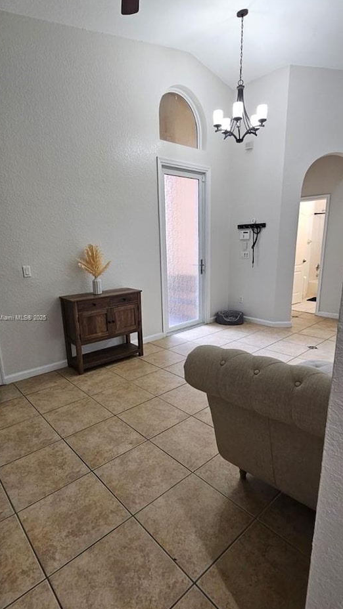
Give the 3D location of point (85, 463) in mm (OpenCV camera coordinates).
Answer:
(-563, 1044, 1987)

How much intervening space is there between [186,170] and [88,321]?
266 cm

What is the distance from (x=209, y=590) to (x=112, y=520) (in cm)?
58

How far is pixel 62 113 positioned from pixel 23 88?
383mm

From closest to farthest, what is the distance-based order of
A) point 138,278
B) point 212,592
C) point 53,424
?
point 212,592 → point 53,424 → point 138,278

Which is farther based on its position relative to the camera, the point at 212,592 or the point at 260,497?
the point at 260,497

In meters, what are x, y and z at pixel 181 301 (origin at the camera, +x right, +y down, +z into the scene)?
(0.16, -0.04, 4.85)

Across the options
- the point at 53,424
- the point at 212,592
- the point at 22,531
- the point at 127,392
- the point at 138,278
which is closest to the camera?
the point at 212,592

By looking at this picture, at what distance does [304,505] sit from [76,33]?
4.43 meters

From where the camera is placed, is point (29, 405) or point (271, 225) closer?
point (29, 405)

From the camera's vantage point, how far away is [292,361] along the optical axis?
11.6ft

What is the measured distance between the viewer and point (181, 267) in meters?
4.75

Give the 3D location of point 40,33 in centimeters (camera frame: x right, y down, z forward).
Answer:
(-122, -253, 303)

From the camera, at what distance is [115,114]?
11.9 ft

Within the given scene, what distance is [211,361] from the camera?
1.44m

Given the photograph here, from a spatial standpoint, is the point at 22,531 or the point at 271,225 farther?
the point at 271,225

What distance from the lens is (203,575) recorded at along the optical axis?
129cm

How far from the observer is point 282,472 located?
1441mm

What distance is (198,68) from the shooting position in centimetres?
442

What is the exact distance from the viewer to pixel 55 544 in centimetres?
145

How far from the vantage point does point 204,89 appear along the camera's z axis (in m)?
4.53

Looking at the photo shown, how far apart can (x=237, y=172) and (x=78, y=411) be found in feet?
14.3

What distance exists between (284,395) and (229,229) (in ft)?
14.9
